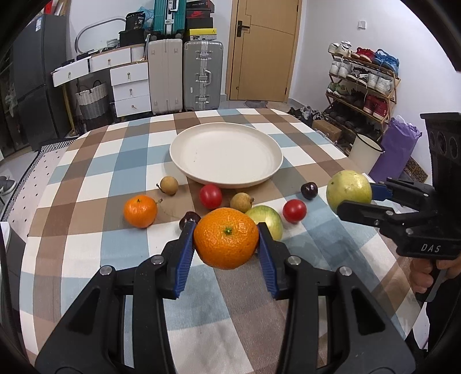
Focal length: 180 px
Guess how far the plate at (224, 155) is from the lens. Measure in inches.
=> The camera is 14.5 in from the plate at (224, 155).
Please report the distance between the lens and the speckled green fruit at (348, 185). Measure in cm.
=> The camera is 12.7 cm from the speckled green fruit at (348, 185).
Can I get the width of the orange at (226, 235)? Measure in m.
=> About 0.039 m across.
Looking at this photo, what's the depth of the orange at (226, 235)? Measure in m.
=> Roughly 0.099 m from the viewpoint.
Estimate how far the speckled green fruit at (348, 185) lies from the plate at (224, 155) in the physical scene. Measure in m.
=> Estimated: 0.270 m.
